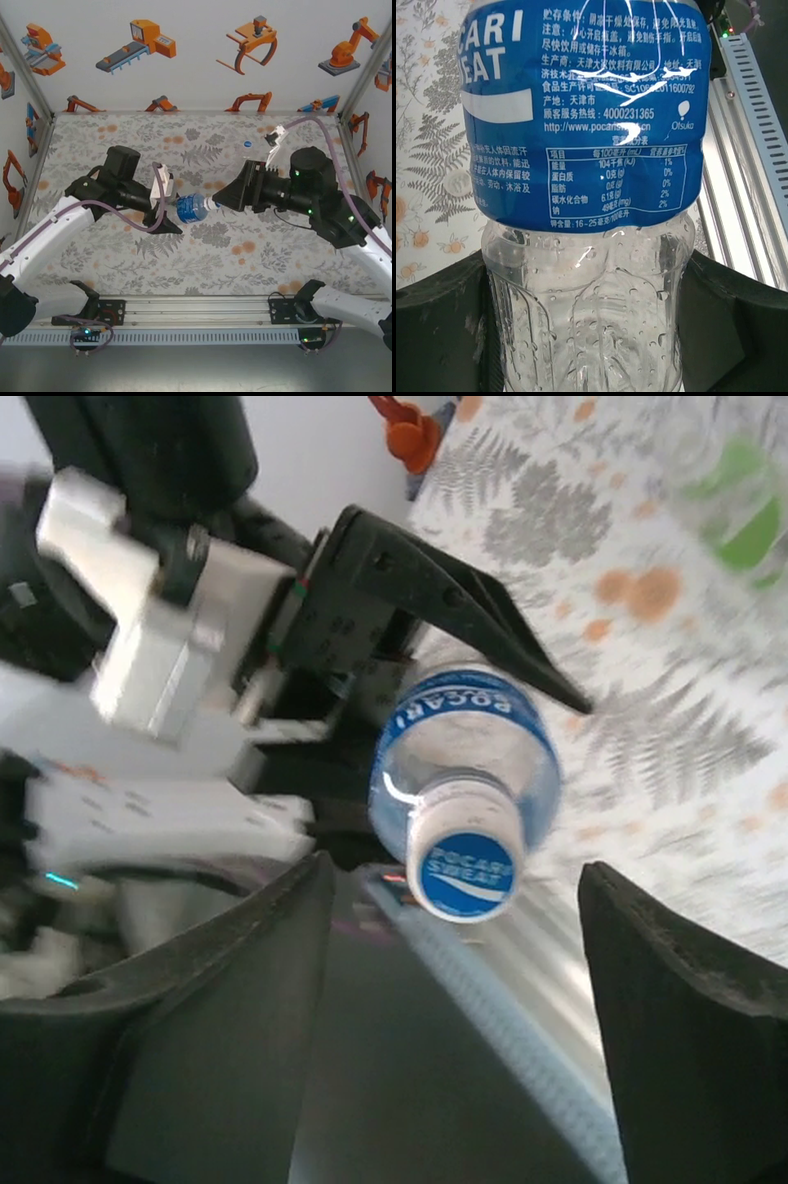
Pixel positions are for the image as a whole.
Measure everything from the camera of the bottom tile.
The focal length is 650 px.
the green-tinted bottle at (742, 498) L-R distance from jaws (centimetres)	right by 15.8
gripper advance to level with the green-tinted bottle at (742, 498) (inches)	10.9
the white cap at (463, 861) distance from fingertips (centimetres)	0.9
